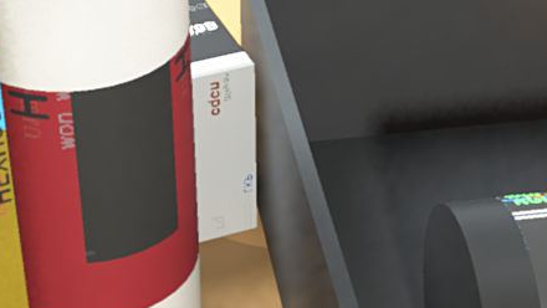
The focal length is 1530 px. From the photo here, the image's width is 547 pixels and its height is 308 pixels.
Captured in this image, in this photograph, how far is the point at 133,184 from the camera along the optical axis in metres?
0.40

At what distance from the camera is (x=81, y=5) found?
362 millimetres

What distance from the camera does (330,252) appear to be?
38.7cm

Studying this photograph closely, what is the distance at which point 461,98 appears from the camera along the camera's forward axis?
0.55 meters

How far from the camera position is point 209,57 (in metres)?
0.48

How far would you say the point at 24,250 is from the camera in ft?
1.34

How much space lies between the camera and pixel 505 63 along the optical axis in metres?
0.55

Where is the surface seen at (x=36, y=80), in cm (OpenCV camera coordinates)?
(-5.8, -1.8, 37.3)

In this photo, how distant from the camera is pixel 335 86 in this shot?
539 millimetres

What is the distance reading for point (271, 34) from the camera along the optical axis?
0.47m
